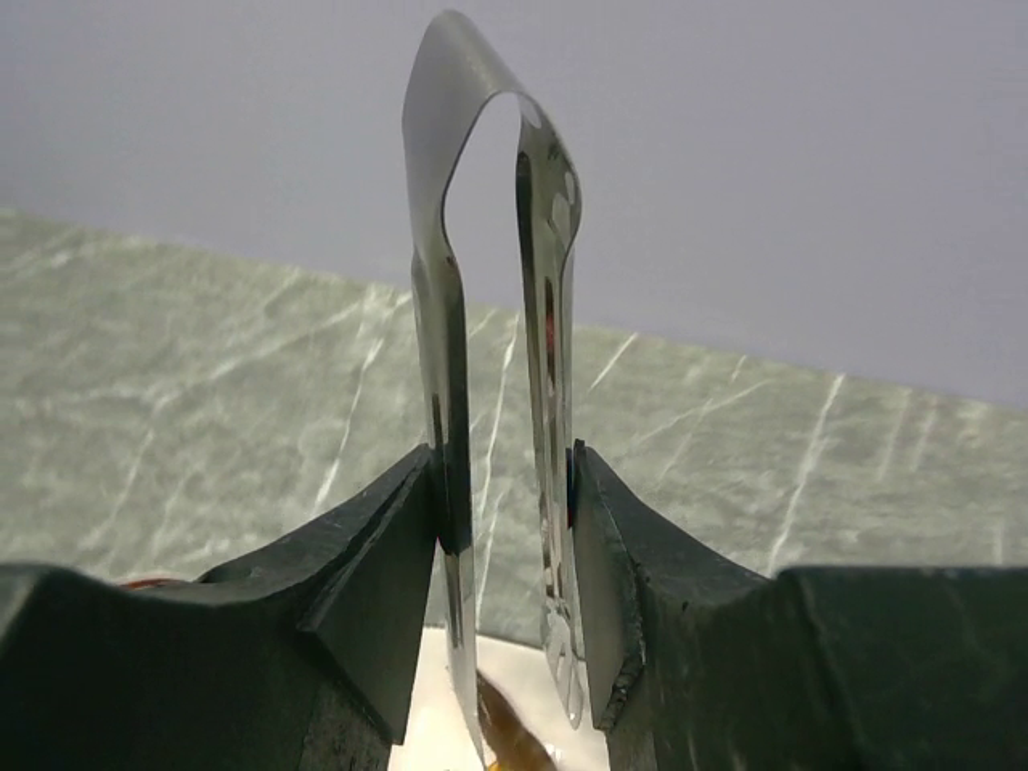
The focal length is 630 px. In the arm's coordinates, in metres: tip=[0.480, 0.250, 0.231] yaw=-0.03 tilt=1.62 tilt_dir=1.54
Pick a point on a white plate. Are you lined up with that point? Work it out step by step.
White plate: at (437, 746)
Going straight down, the gripper lands at: (523, 705)
Error right in the picture ≈ -0.040 m
Error up in the picture ≈ -0.015 m
Picture right, in the arm's axes = (cos(yaw), sin(yaw)) = (cos(-0.03), sin(-0.03)) = (1.000, -0.030)
Picture up, in the arm's axes = (-sin(yaw), cos(yaw)) = (0.030, 1.000)
Move = error right * picture right + error up * picture up = -0.040 * (1.000, -0.030) + (-0.015) * (0.030, 1.000) = (-0.040, -0.014) m
New position = tip + move = (0.480, 0.250) + (-0.040, -0.014) = (0.440, 0.236) m
Distance to move = sqrt((-0.040)^2 + (-0.014)^2) = 0.042 m
Lined up (within 0.02 m)? 0.042 >= 0.02, so no
